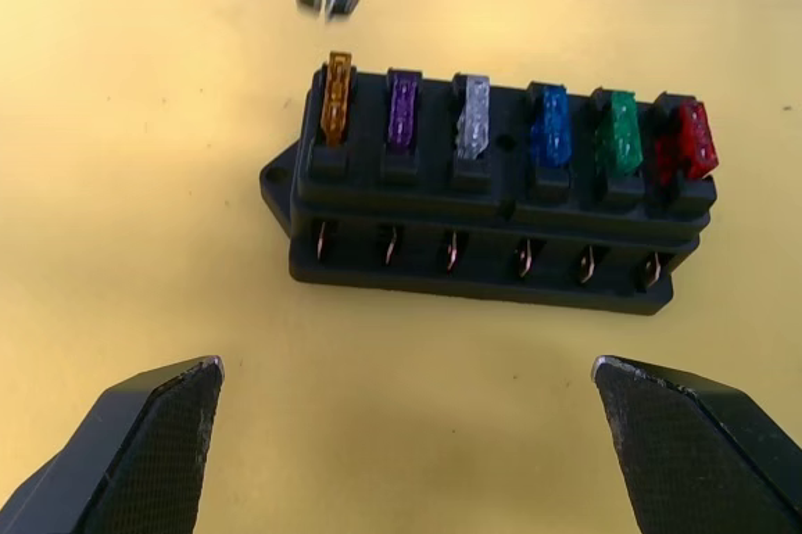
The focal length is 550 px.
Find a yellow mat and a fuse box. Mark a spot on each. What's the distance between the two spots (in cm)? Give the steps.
Yellow mat: at (81, 167), depth ≈ 14.5 cm
Fuse box: at (489, 208), depth ≈ 11.4 cm
Offset across the image ≈ 10.2 cm
Depth offset = 14.5 − 11.4 = 3.1 cm
Total distance = √(offset across the image² + depth offset²) = √(10.2² + 3.1²) = 10.7 cm
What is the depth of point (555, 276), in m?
0.126
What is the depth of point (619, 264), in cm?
12.4
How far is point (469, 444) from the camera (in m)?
0.118
